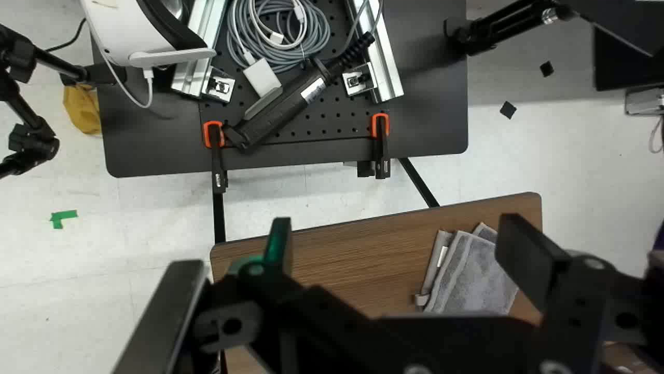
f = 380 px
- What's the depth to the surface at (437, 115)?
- Estimated at 0.672 m.
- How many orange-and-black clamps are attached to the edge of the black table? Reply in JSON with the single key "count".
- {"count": 2}
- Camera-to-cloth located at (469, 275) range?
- 0.762 m, roughly.
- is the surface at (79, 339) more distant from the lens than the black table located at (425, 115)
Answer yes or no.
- yes
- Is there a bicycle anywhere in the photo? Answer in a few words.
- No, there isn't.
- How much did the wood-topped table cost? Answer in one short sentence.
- The photo can't show what that table cost, so I can't tell.
